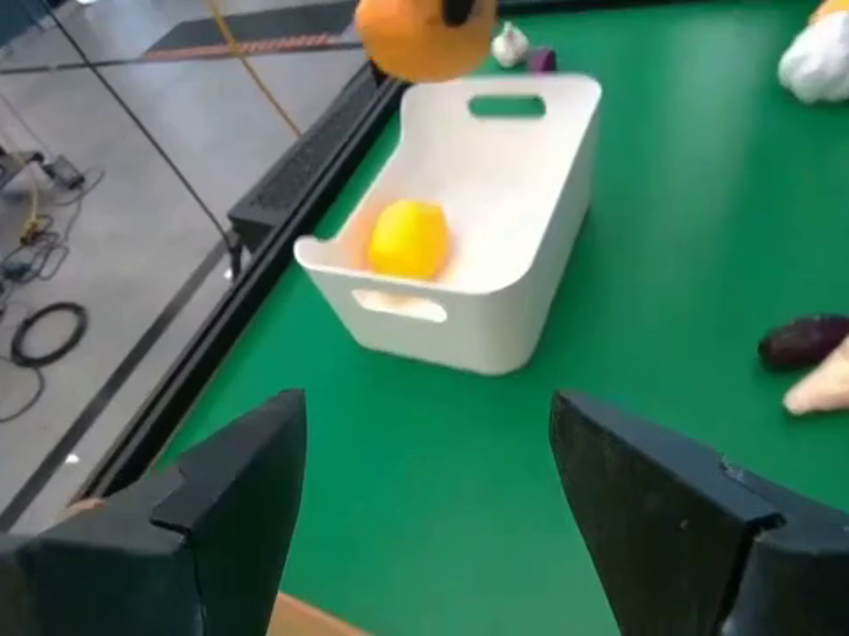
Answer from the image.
In the direction the fingers point, how far is the eggplant located at 798,343 ahead of the jaws?
1. 26.8 centimetres
2. 44.2 centimetres
3. 16.3 centimetres
4. 9.9 centimetres
Answer: 3. 16.3 centimetres
Teleop check: in the wrist view, should I jog up or down to line up with the garlic located at 839,55, and how far?
1. down by 9.4 centimetres
2. up by 9.4 centimetres
Answer: 2. up by 9.4 centimetres
The eggplant located at 798,343, left or right of the fingertips, and how much?
1. left by 19.4 centimetres
2. right by 19.4 centimetres
Answer: 2. right by 19.4 centimetres
